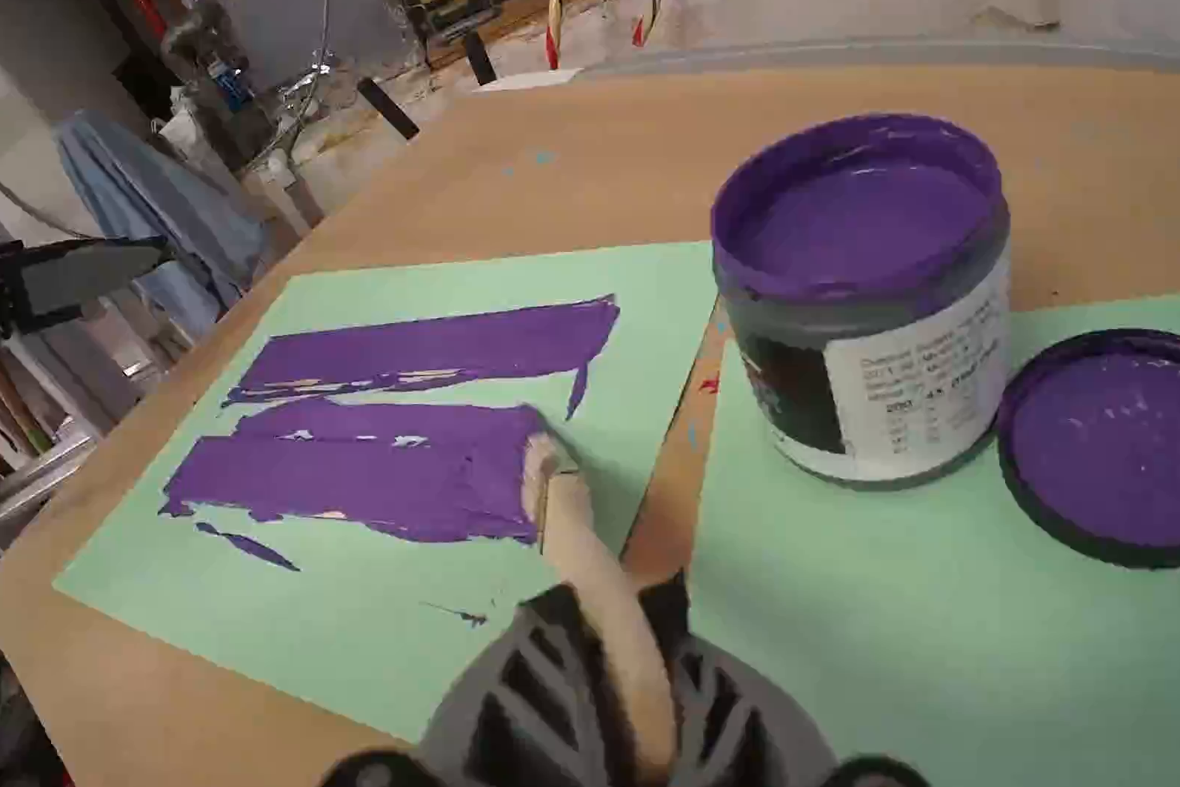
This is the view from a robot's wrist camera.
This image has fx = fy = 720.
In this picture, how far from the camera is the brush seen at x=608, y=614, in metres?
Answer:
0.115 metres.
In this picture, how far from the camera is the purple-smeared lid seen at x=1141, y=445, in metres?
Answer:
0.175 metres.
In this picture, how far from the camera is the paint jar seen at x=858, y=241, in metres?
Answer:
0.178 metres.
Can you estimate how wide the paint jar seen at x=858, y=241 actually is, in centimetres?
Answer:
6.6 centimetres.
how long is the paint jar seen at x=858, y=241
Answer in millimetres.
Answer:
100 millimetres.
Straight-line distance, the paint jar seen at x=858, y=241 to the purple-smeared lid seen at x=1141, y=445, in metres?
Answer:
0.092 metres.
